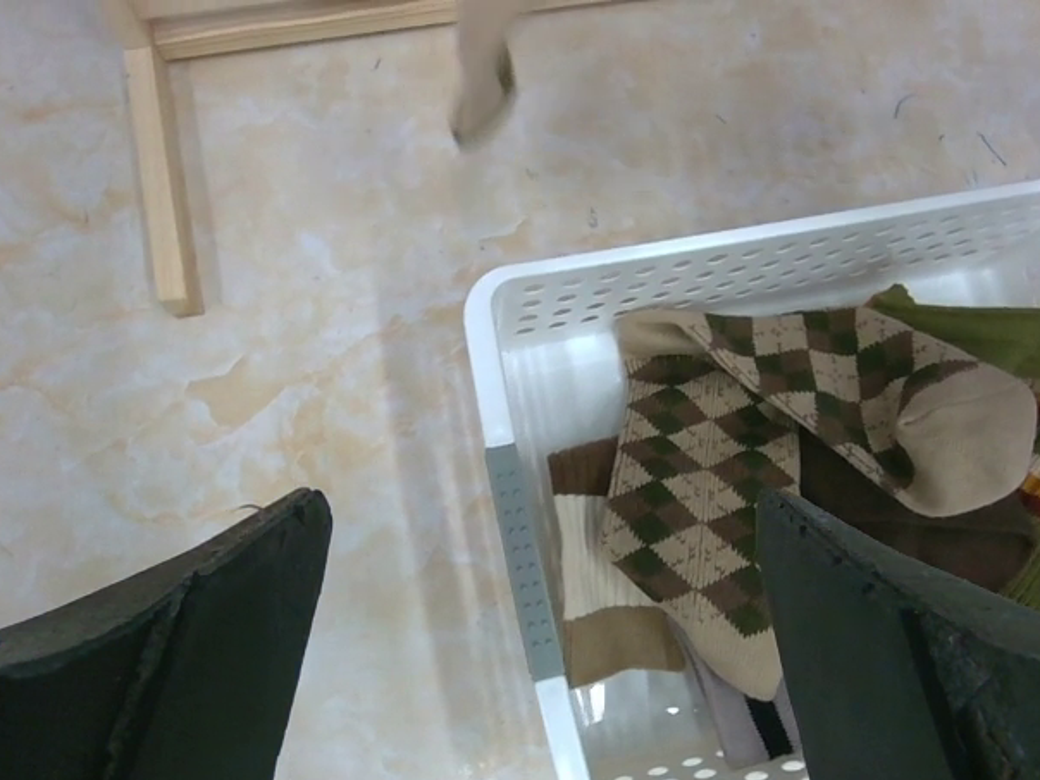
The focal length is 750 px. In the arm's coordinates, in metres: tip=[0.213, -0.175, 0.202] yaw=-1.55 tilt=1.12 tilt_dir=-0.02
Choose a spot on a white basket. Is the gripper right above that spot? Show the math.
White basket: pixel (507, 519)
Where the gripper would land: (511, 547)
Error right in the picture ≈ -0.002 m
Error up in the picture ≈ 0.010 m
Picture right, in the arm's axes = (cos(yaw), sin(yaw)) = (cos(-1.55), sin(-1.55)) = (0.021, -1.000)
Picture up, in the arm's axes = (-sin(yaw), cos(yaw)) = (1.000, 0.021)
Move = error right × picture right + error up × picture up = -0.002 × (0.021, -1.000) + 0.010 × (1.000, 0.021) = (0.010, 0.002) m
Goal = tip + move = (0.213, -0.175) + (0.010, 0.002) = (0.223, -0.173) m
Distance to move = √(0.010² + 0.002²) = 0.010 m
Lined up (within 0.02 m)? 0.010 < 0.02, so yes
